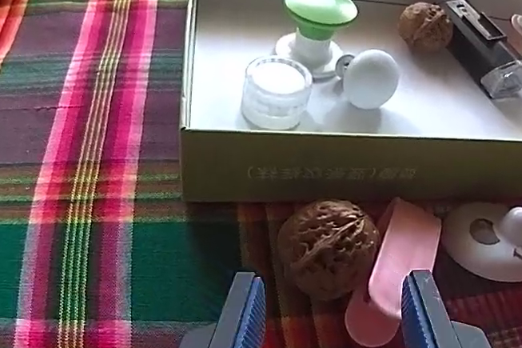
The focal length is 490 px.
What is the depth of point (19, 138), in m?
0.17
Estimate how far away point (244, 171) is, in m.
0.16
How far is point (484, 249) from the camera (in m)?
0.16
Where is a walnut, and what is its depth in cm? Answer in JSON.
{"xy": [328, 242], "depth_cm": 13.9}
